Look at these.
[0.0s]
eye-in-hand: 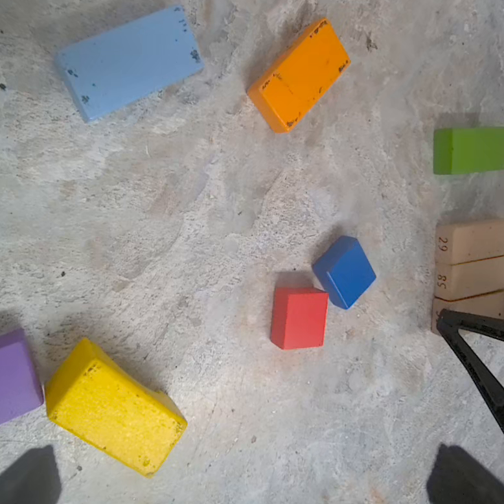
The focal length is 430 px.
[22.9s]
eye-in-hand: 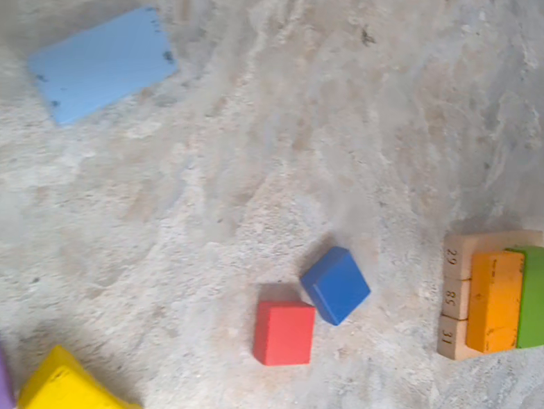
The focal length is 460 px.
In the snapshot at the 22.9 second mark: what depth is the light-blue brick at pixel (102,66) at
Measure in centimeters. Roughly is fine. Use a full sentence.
The distance from the camera to the light-blue brick at pixel (102,66) is 20 cm.
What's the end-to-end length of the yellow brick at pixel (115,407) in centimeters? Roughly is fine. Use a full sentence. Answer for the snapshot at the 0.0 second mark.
The real-world length of the yellow brick at pixel (115,407) comes to approximately 6 cm.
